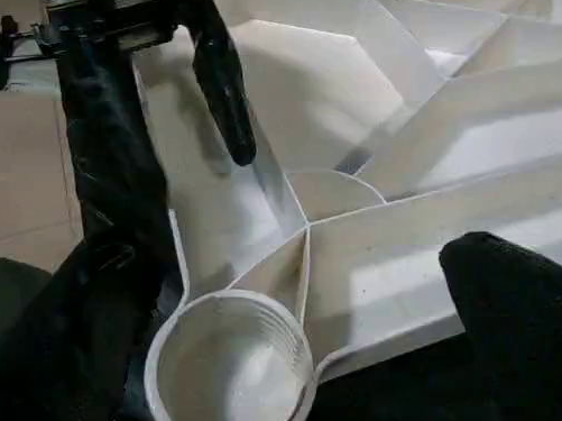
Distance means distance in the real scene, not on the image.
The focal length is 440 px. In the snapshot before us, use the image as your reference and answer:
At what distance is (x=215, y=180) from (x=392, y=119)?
0.108 metres

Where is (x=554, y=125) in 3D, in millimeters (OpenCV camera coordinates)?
(167, -52, 276)

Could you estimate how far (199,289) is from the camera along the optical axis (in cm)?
19.0

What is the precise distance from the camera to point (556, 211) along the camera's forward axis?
0.221 meters

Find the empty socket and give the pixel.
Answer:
[227, 387]

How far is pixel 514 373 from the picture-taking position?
7.3 centimetres

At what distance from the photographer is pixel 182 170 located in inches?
9.35

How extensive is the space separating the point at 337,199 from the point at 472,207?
0.062 metres

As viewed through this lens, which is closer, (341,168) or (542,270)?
(542,270)

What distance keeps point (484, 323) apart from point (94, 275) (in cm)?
7.0

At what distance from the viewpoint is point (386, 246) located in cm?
19.7

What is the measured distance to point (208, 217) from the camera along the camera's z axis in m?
0.219

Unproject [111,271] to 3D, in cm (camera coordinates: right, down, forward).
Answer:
(-3.1, 1.1, 7.9)

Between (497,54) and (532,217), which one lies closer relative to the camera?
(532,217)

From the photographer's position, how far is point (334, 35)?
31.0 centimetres

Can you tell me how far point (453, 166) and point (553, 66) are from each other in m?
0.112

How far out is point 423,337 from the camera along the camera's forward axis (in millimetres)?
170

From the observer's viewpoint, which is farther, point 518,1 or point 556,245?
point 518,1
